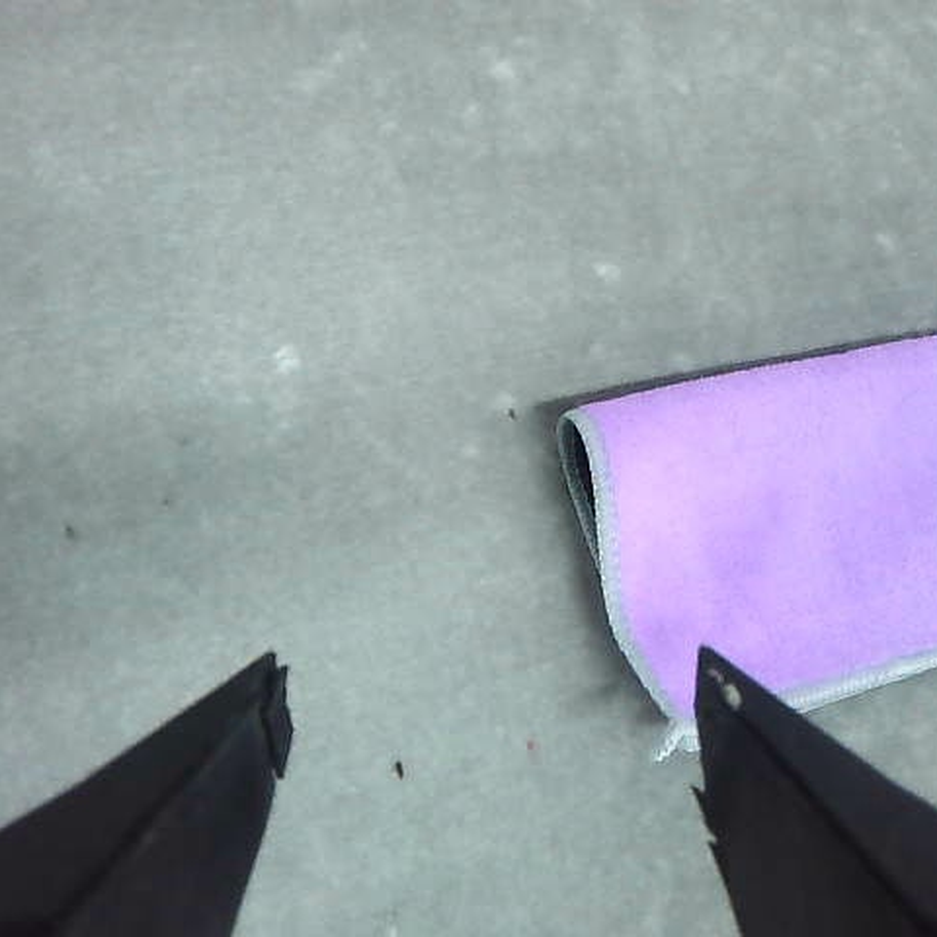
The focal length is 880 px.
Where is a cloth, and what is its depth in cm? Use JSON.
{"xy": [861, 518], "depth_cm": 33.3}
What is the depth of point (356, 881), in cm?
27.2
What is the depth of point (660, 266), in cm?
34.9
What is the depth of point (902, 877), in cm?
7.5
